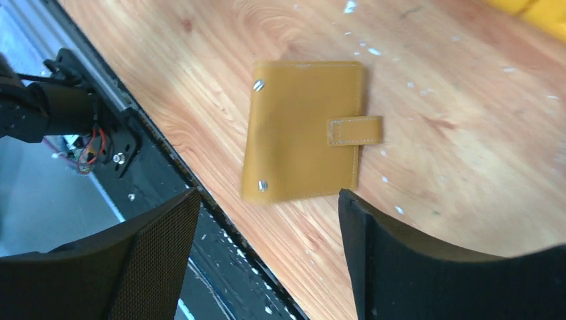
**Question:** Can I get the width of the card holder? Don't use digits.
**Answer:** Ten centimetres

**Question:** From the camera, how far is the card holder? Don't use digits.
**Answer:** Twenty-one centimetres

